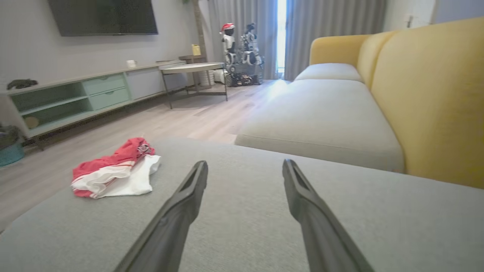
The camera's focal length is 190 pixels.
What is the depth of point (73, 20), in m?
1.747
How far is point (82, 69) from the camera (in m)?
1.933
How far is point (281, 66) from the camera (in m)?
3.616
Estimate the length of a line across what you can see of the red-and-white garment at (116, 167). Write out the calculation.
Real span ≈ 21.4 cm
Edges: (73, 171), (158, 164)
Span in the image = √((158 − 73)² + (171 − 164)²) = 85 px
